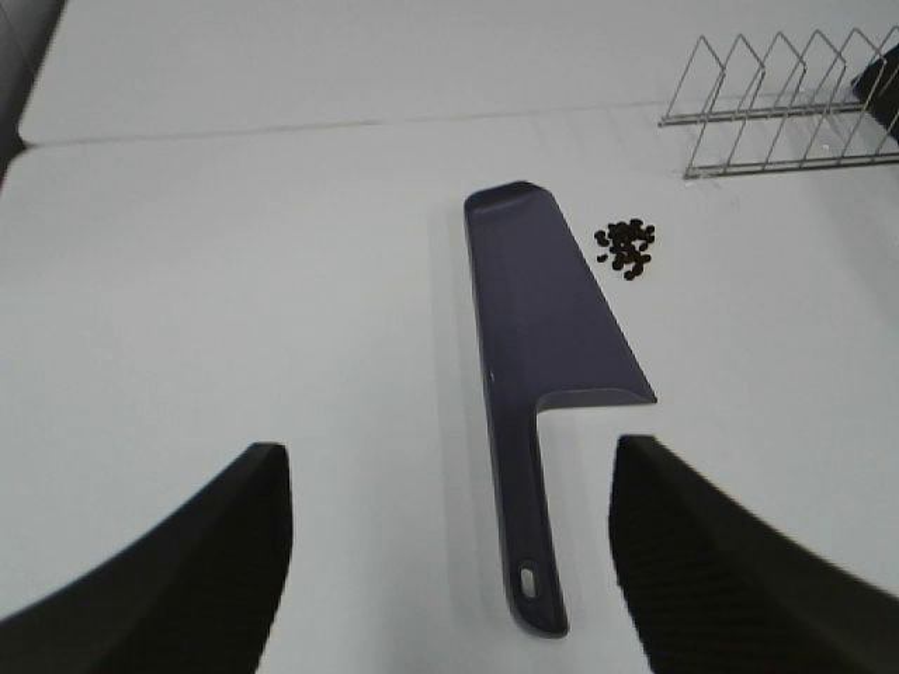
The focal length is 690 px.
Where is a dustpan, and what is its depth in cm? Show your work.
Pixel: (549, 308)
Edge pixels: (485, 416), (654, 396)
Size in pixels = sqrt((654 - 485)**2 + (416 - 396)**2) = 170 px
Physical size ~ 11.5 cm
Depth = focal length * physical size / size in pixels = 690 * 11.5 / 170 = 46.7 cm
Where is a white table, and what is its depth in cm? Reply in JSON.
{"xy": [212, 281], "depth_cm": 51.1}
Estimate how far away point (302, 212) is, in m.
0.557
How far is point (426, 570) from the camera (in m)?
0.391
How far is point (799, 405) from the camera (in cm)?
46.7
